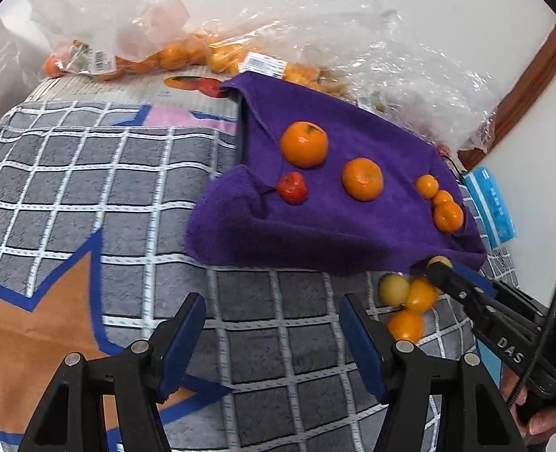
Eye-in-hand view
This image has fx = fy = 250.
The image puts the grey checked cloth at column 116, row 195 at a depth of 14.9 cm.
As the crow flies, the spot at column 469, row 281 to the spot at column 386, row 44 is 34.2 cm.
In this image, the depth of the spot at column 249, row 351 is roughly 13.0 cm.
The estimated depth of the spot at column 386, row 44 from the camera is 27.4 cm.
